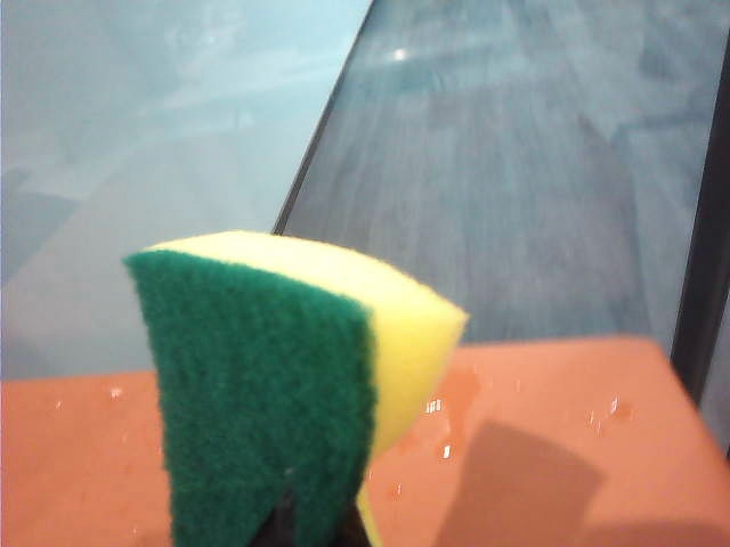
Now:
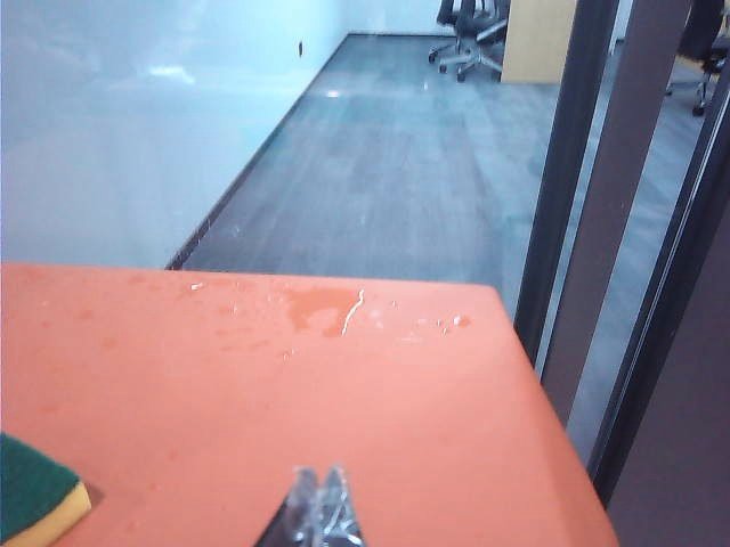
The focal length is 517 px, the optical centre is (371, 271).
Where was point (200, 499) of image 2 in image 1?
out of view
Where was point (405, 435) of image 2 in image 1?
out of view
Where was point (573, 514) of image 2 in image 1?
out of view
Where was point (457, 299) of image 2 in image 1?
[607, 366]
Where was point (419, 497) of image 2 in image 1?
out of view
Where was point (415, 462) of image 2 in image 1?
out of view
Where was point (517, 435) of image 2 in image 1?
out of view
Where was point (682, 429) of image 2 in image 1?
out of view
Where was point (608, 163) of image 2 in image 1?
out of view
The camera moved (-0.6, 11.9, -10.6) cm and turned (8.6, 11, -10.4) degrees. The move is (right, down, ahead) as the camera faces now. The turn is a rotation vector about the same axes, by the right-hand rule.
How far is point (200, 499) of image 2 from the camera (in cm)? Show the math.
Match in image 1: out of view, so can't triangulate
Estimated depth ≈ 30.0 cm
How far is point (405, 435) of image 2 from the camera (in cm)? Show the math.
Match in image 1: out of view, so can't triangulate
Estimated depth ≈ 34.1 cm
